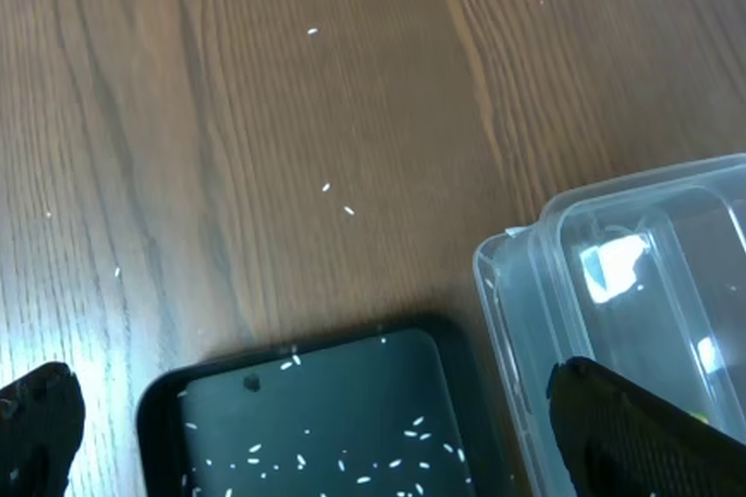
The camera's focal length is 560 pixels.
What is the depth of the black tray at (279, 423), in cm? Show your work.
Actual span ~ 20.5 cm
Edges: (137, 421), (484, 407)
Apparent span = sqrt((484 - 137)**2 + (421 - 407)**2) = 347 px
Depth = focal length * actual span / apparent span = 560 * 20.5 / 347 = 33.1 cm
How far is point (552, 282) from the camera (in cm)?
25.9
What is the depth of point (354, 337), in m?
0.340
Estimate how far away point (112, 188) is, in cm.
35.1
